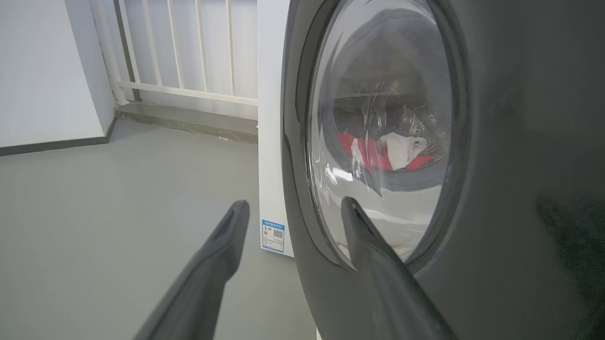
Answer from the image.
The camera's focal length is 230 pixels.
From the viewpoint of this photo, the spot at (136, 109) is 1302 mm away.
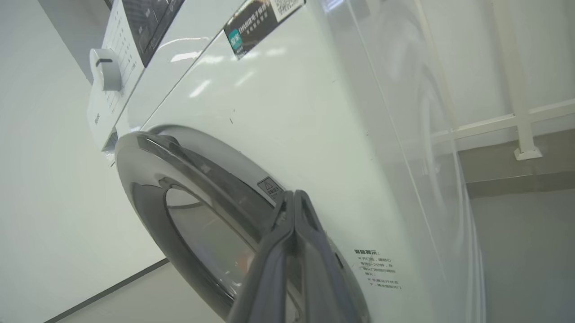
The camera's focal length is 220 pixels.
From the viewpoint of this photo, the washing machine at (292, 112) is 154 mm away.
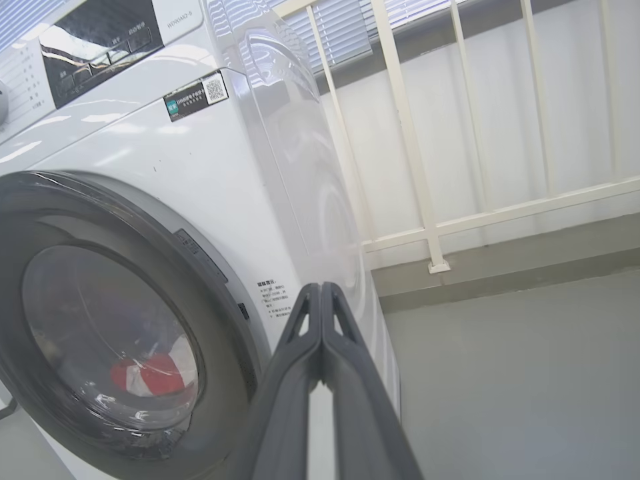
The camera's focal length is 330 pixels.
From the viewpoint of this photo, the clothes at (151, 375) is 528 mm away.
